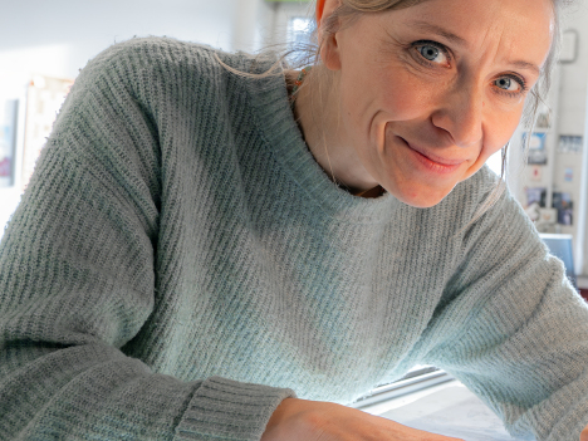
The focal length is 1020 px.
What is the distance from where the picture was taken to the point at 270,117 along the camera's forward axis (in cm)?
101

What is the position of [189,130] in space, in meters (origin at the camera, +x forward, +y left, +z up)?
(0.96, 0.10, 0.08)

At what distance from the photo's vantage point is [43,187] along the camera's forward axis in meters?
0.84

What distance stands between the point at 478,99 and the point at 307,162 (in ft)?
0.73

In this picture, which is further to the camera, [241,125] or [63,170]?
[241,125]

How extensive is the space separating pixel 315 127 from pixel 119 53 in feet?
0.65

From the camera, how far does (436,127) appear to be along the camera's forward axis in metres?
0.86

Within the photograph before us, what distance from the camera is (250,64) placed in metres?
1.09

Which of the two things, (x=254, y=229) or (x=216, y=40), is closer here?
(x=254, y=229)

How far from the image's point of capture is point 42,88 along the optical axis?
197 inches

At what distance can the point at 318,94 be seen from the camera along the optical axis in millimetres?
1015

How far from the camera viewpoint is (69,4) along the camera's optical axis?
516 cm

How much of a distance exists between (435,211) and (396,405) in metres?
0.23

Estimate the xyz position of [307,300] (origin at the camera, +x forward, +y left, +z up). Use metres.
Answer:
(1.02, -0.01, -0.08)

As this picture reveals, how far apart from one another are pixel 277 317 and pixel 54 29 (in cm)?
436

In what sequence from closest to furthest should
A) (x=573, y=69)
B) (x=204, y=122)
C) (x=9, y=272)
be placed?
(x=9, y=272)
(x=204, y=122)
(x=573, y=69)

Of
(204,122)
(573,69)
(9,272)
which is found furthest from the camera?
(573,69)

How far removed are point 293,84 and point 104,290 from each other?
35cm

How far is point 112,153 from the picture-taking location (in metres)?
0.87

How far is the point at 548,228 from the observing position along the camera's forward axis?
19.4 ft

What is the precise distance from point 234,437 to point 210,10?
583 cm

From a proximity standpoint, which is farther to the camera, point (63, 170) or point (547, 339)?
point (547, 339)

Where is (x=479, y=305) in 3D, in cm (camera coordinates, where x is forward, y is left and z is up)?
(110, -20, -9)
